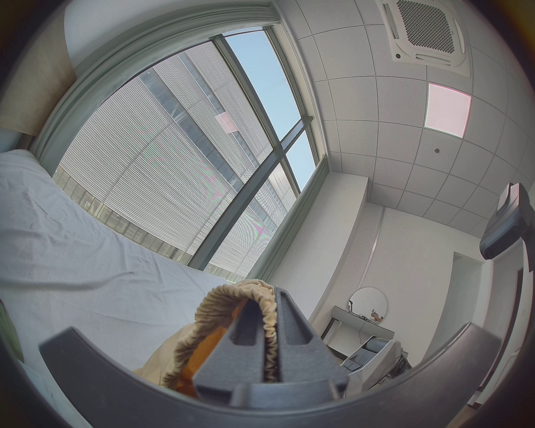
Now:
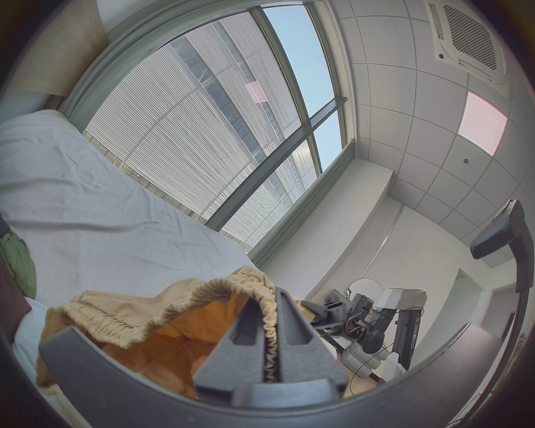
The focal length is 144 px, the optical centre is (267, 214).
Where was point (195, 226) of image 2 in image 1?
[177, 268]
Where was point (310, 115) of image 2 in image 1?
[280, 139]
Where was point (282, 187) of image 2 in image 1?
[263, 212]
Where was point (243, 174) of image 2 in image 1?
[223, 204]
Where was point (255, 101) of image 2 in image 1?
[227, 132]
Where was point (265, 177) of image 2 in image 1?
[246, 204]
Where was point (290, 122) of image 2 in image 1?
[262, 147]
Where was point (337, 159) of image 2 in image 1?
[312, 177]
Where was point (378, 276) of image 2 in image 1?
[376, 282]
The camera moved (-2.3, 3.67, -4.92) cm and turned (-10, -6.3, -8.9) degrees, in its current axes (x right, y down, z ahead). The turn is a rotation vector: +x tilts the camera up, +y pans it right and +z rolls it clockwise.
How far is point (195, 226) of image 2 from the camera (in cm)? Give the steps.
Match in image 1: (177, 268)
Lens distortion: too large to triangulate
Depth by eye ≈ 104.0 cm
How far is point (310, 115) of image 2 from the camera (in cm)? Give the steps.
Match in image 1: (280, 139)
Lens distortion: too large to triangulate
Depth by eye ≈ 162.6 cm
